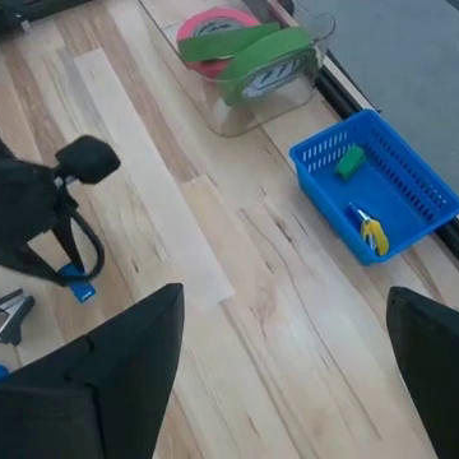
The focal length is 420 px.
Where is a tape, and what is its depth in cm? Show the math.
Position in the image: (268, 64)
Edge pixels: (220, 88), (310, 43)
Apparent size = sqrt((310 - 220)**2 + (88 - 43)**2) = 101 px
Real size ~ 10.7 cm
Depth = focal length * real size / apparent size = 420 * 10.7 / 101 = 44.5 cm
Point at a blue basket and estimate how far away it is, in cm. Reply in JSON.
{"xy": [395, 186], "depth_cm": 47.3}
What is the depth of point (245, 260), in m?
0.448
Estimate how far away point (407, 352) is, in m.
0.094
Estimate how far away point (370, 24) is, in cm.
187.1
